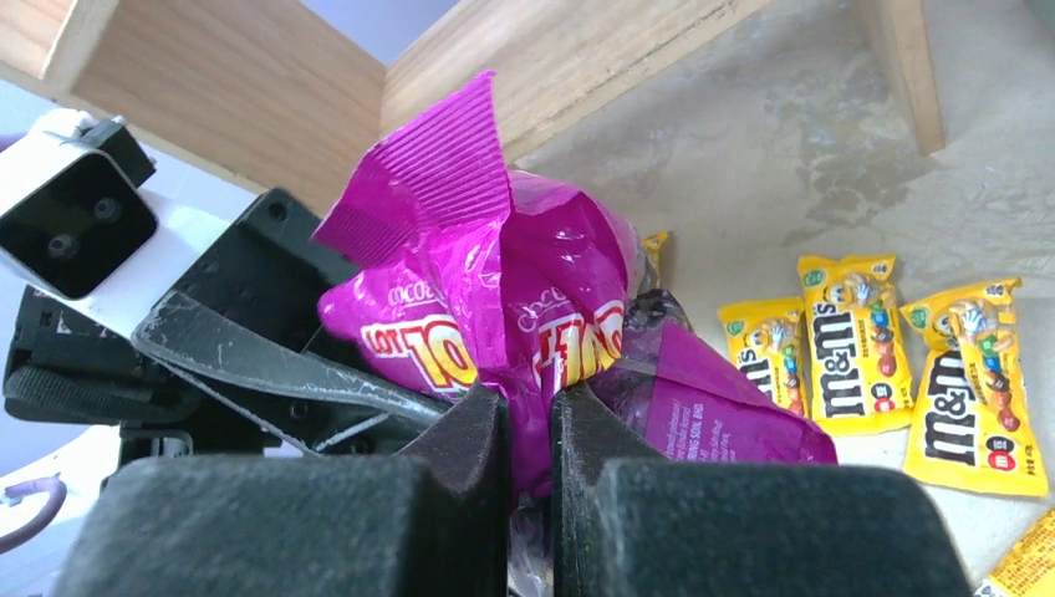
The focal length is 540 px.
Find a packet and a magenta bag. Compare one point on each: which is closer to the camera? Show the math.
Packet: pixel (859, 363), depth ≈ 36.1 cm
Magenta bag: pixel (521, 251), depth ≈ 11.4 cm
Depths: 11.4 < 36.1
Closer: magenta bag
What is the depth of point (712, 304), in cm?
46.2
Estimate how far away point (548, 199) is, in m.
0.119
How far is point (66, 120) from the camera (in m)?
0.182
